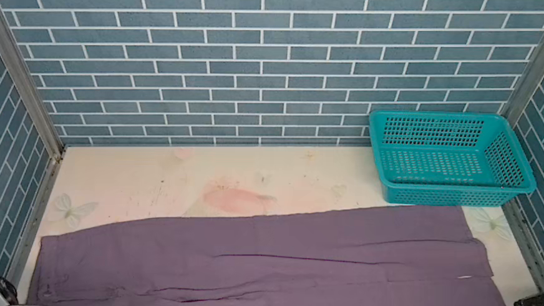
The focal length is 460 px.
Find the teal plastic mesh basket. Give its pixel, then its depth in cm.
(418, 158), 121.7 cm
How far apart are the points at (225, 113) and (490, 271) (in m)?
0.725
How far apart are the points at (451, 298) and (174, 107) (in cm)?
79.5
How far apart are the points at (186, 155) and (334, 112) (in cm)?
40.6
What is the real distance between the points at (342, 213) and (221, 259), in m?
0.309
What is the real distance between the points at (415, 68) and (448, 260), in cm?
45.0
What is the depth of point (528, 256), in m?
1.050
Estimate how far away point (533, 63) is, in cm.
106.1
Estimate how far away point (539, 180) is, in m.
1.067
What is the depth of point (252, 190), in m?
1.151
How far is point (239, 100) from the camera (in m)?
1.135
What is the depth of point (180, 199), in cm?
111.8
